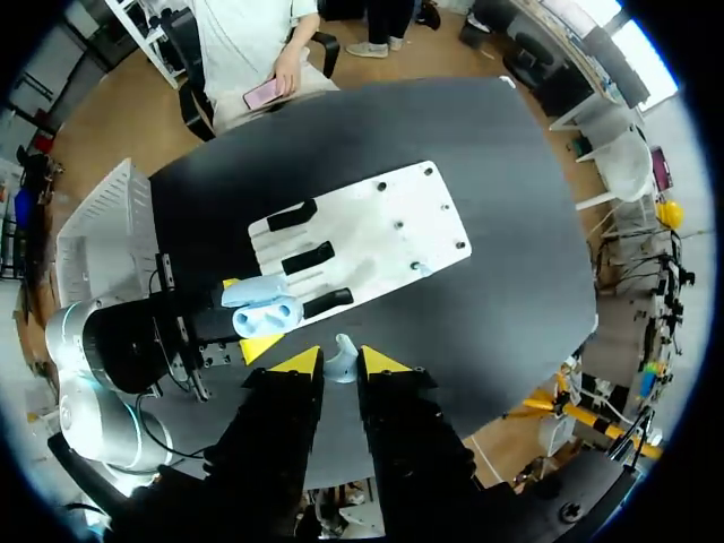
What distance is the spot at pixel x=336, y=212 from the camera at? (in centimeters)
approx. 32.5 cm
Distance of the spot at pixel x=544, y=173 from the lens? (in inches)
approx. 14.2 in
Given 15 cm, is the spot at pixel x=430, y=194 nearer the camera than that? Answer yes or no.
no
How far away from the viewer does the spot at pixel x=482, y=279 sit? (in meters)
approx. 0.338 m
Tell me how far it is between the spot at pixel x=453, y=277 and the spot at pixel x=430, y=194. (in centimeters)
approx. 13.0 cm
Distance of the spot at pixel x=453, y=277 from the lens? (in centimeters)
approx. 33.5 cm
